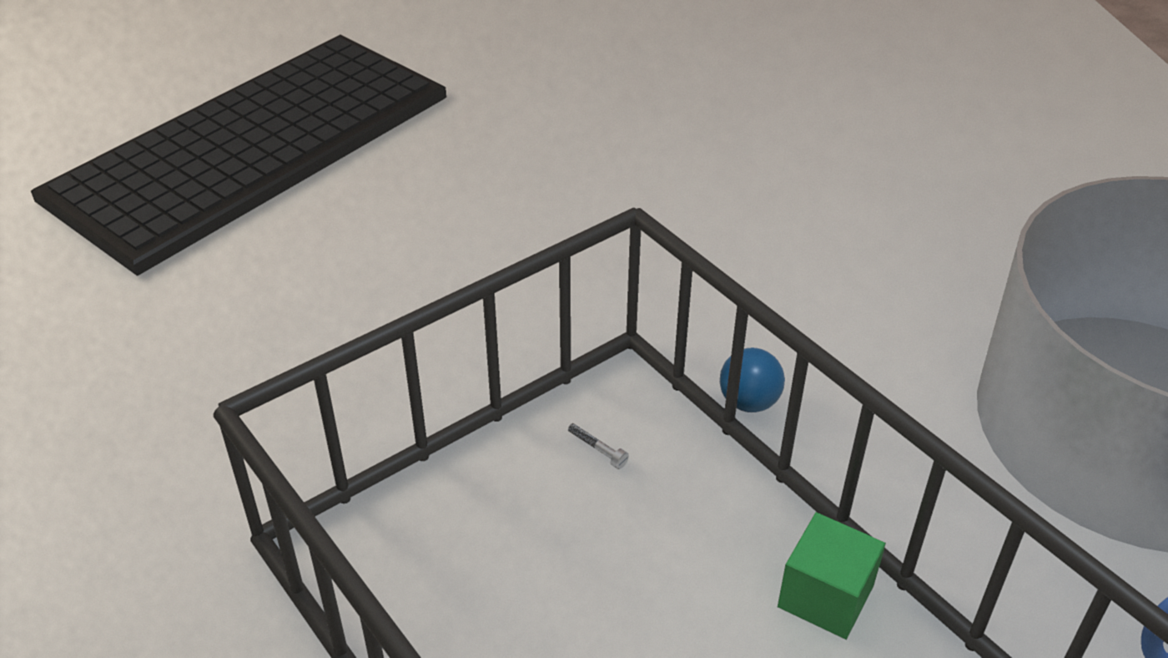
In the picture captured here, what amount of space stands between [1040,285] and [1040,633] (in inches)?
9.39

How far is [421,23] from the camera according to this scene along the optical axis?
3.636 ft

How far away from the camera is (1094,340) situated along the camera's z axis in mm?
800

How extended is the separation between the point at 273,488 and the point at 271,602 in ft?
0.375

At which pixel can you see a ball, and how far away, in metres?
[756, 380], 0.730 metres

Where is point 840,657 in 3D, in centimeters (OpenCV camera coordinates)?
(13.2, 16.9, 63.1)

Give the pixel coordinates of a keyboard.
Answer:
(234, 152)

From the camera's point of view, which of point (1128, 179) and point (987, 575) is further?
point (1128, 179)

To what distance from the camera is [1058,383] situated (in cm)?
65.6

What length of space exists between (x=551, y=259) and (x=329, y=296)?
0.211 metres

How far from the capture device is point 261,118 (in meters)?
0.964

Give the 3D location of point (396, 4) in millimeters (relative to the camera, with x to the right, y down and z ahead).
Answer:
(-174, -301, 1134)

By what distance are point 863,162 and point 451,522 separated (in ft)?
1.503

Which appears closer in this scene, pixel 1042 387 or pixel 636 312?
pixel 1042 387

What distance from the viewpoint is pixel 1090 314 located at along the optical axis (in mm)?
815

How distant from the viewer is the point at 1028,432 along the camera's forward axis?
0.694 meters

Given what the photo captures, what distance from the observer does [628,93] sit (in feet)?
3.358

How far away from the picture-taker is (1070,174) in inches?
37.10

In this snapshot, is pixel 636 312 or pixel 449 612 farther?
pixel 636 312
